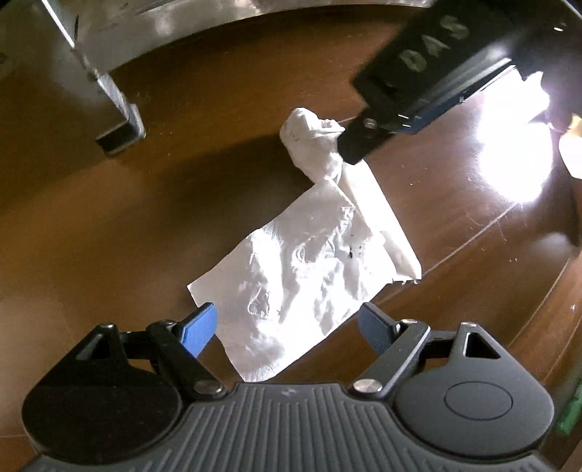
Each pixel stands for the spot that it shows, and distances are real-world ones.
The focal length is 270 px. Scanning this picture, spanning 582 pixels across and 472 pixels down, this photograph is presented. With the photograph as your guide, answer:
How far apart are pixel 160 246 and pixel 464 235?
0.269 metres

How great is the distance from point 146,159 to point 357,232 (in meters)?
0.172

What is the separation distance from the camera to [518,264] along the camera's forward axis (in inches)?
9.21

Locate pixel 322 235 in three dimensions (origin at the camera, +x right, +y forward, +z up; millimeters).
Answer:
(22, 181, 5)

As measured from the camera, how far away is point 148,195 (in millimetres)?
189

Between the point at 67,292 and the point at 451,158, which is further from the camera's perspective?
the point at 451,158

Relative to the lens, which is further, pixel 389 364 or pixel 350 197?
pixel 350 197

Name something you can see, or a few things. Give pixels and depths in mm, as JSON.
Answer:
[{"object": "crumpled white paper tissue", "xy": [309, 276], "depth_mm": 180}, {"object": "glossy brown wooden floor", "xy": [146, 218], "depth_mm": 188}]

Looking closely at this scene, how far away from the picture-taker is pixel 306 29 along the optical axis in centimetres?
21.9

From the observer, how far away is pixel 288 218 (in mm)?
185

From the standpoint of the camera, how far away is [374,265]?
0.186m

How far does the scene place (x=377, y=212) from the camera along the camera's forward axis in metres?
0.200

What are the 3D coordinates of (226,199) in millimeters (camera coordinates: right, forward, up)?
(-47, 198, 32)

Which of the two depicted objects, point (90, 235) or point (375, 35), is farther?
point (375, 35)

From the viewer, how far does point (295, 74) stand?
0.699ft

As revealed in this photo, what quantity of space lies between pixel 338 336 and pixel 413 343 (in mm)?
124

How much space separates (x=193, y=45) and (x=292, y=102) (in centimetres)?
11.9

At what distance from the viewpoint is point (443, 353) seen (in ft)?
0.261
